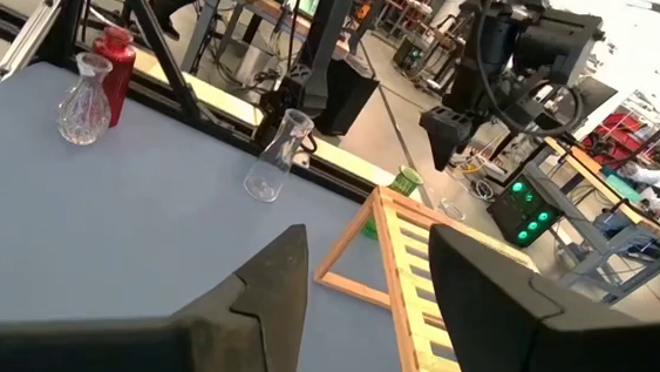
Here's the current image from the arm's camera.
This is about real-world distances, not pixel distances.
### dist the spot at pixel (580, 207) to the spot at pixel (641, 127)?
About 1.22 m.

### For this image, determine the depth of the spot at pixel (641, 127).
Approximately 3.71 m.

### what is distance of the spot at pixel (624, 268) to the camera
Roughly 3.14 m from the viewpoint.

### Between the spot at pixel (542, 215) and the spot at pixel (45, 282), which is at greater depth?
The spot at pixel (542, 215) is the farther one.

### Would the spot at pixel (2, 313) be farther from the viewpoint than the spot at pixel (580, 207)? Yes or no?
No.

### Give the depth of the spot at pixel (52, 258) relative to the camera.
0.36 m from the camera.

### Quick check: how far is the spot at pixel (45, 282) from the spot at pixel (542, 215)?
Close to 3.30 m.

